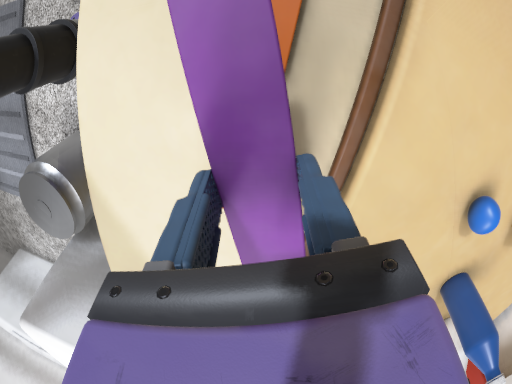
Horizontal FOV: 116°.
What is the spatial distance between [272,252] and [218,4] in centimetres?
16.1

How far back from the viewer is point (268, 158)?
0.463 ft

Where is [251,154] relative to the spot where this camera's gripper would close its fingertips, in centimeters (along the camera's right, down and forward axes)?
(-0.3, -1.5, -1.4)

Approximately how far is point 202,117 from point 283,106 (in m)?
0.043

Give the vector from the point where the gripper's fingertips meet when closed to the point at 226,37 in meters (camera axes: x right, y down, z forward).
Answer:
(-0.015, -0.068, -0.048)

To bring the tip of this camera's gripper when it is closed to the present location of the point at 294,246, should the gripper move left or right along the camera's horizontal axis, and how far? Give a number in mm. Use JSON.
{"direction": "right", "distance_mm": 27}

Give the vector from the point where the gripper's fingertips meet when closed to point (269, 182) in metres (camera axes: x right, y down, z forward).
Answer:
(0.007, 0.001, -0.004)

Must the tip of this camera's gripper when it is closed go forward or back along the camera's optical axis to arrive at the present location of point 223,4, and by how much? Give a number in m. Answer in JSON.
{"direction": "back", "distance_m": 0.057}

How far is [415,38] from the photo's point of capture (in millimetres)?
162

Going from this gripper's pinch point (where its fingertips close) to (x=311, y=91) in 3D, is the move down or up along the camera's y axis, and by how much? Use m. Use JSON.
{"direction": "up", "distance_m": 0.091}

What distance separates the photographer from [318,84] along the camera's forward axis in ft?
0.732

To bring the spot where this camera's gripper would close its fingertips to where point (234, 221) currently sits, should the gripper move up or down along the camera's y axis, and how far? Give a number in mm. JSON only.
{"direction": "down", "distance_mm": 26}

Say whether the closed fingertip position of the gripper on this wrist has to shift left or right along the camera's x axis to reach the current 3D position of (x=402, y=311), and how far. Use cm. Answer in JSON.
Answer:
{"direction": "right", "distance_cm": 3.1}

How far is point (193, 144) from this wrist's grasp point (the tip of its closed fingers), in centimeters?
13.8

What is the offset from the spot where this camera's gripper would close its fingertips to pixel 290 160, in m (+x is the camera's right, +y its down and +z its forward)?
(0.019, -0.012, -0.012)

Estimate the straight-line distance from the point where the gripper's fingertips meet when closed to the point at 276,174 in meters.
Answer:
0.014

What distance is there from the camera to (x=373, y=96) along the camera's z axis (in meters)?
0.215

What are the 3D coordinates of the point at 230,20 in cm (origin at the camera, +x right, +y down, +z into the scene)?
(-1.2, -8.2, 10.1)

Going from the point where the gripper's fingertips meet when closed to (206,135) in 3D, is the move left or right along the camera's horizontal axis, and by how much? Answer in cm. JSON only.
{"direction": "left", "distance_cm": 2.8}
